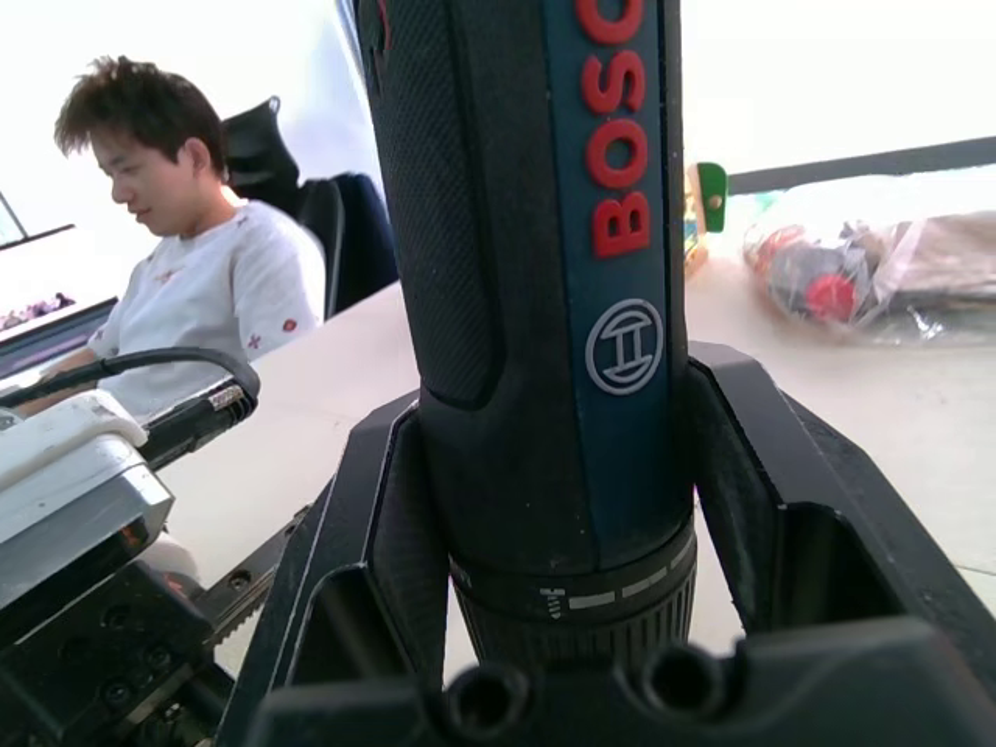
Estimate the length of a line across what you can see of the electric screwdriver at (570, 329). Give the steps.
Actual size: about 3.3 cm
Endpoints: (411, 334), (684, 326)
Apparent size = sqrt((684 - 411)^2 + (334 - 326)^2) = 273 px
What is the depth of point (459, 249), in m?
0.066
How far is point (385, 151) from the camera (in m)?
0.069
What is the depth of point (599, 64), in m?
0.061
